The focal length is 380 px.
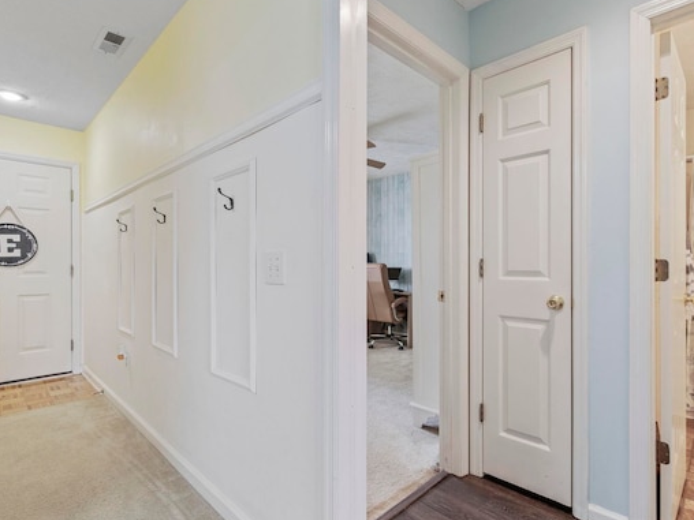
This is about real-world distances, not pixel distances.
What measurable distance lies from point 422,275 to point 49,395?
3.15m

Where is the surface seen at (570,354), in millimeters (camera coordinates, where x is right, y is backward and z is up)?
(941, -1527, -397)

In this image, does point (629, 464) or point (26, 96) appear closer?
point (629, 464)

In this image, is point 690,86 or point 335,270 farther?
point 690,86

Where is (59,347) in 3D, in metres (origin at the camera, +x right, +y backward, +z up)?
(-2.71, -3.69, -0.83)

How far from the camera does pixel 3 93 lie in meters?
2.98

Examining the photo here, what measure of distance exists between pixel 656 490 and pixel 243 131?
211 cm

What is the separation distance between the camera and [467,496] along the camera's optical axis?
64.9 inches

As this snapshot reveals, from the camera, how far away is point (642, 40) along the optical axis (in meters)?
1.35

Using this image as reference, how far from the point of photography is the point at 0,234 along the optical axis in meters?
3.39

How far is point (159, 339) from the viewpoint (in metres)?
2.16

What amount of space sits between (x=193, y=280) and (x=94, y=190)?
2.24 m

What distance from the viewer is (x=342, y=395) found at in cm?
104

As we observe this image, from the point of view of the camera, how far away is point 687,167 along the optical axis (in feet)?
8.44

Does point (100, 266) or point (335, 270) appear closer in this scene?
point (335, 270)

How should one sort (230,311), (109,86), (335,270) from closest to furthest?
1. (335,270)
2. (230,311)
3. (109,86)

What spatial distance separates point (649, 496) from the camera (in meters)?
1.31

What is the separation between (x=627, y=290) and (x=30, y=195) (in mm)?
4510

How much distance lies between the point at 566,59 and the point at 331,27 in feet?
3.54

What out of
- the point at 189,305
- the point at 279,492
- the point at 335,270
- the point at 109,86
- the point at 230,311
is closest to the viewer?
the point at 335,270

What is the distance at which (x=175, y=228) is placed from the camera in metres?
2.00

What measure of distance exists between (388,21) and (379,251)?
4.63m

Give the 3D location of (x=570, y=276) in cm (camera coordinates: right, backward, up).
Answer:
(94, -153, -7)
